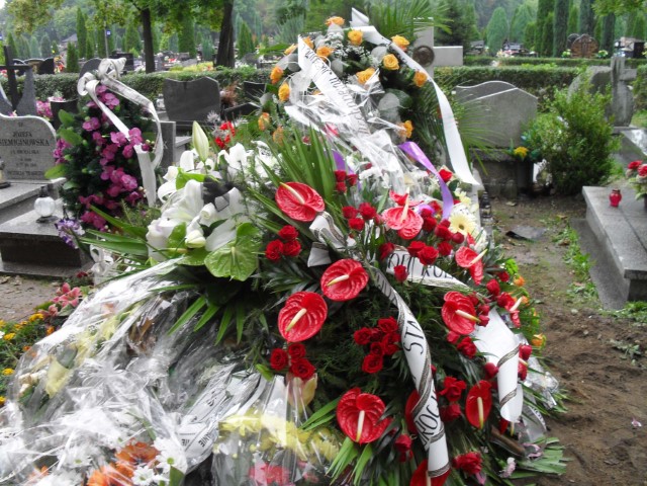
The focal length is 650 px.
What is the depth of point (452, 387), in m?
1.79
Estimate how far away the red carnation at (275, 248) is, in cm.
193.0
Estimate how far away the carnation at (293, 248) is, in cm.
192.0
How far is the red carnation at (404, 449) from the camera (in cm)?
172.0
